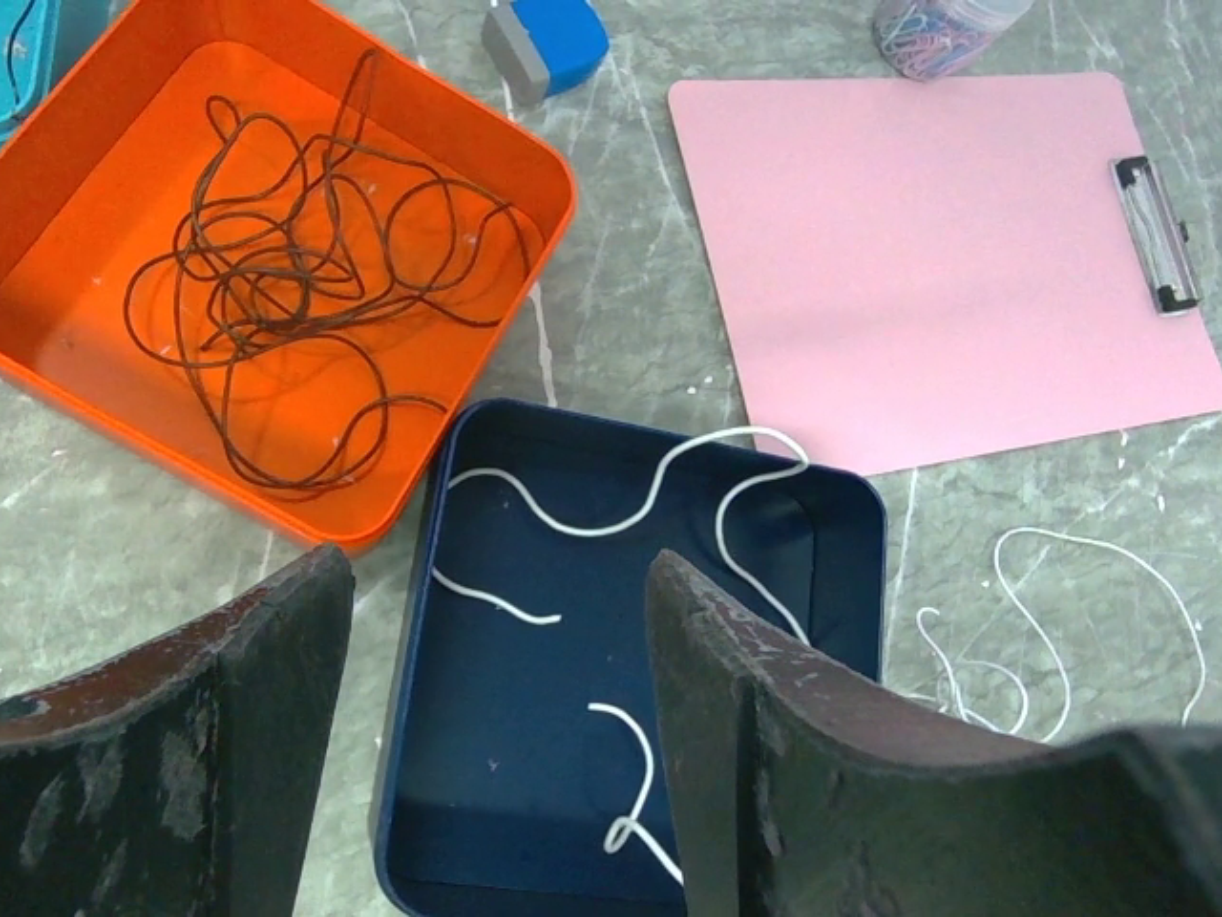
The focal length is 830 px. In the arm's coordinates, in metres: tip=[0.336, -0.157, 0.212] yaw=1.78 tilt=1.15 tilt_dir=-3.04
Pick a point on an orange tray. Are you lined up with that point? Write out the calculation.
Orange tray: pixel (69, 211)
Spot straight below the gripper: (410, 614)
Gap right in the picture: about -0.144 m
Gap up in the picture: about 0.163 m
Picture right, in the arm's axes = (cos(yaw), sin(yaw)) = (cos(1.78), sin(1.78)) = (-0.208, 0.978)
Picture up, in the arm's axes = (-sin(yaw), cos(yaw)) = (-0.978, -0.208)
Move = gap right * picture right + gap up * picture up = -0.144 * (-0.208, 0.978) + 0.163 * (-0.978, -0.208) = (-0.129, -0.175) m
Target = tip + move = (0.336, -0.157) + (-0.129, -0.175) = (0.207, -0.332) m
Distance to move = sqrt((-0.129)^2 + (-0.175)^2) = 0.217 m
Lined up (within 0.02 m)? 0.217 >= 0.02, so no
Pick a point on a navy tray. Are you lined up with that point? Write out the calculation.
Navy tray: pixel (512, 772)
Spot straight below the gripper: (410, 614)
Gap right in the picture: about 0.050 m
Gap up in the picture: about -0.059 m
Picture right, in the arm's axes = (cos(yaw), sin(yaw)) = (cos(1.78), sin(1.78)) = (-0.208, 0.978)
Picture up, in the arm's axes = (-sin(yaw), cos(yaw)) = (-0.978, -0.208)
Move = gap right * picture right + gap up * picture up = 0.050 * (-0.208, 0.978) + (-0.059) * (-0.978, -0.208) = (0.047, 0.061) m
Target = tip + move = (0.336, -0.157) + (0.047, 0.061) = (0.383, -0.096) m
Distance to move = sqrt(0.047^2 + 0.061^2) = 0.077 m
Lined up (within 0.02 m)? 0.077 >= 0.02, so no
